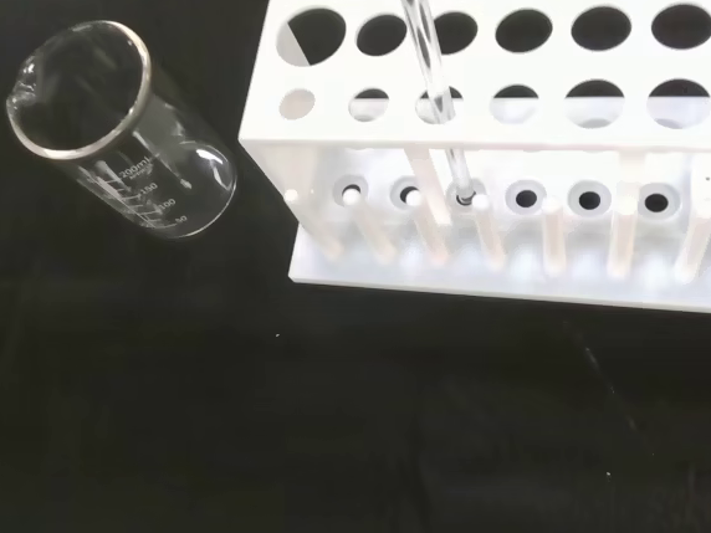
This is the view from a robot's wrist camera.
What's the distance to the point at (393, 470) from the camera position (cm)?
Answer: Seen from the camera, the point at (393, 470) lies at a depth of 33.1 cm.
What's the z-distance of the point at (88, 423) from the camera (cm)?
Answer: Along the camera's viewing axis, the point at (88, 423) is 37.8 cm out.
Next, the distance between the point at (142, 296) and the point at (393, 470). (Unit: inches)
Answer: The 3D distance between the point at (142, 296) and the point at (393, 470) comes to 6.3 in.
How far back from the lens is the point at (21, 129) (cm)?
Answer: In this image, the depth of the point at (21, 129) is roughly 33.2 cm.
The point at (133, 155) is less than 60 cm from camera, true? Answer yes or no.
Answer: Yes
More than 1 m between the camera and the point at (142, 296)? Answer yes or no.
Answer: No
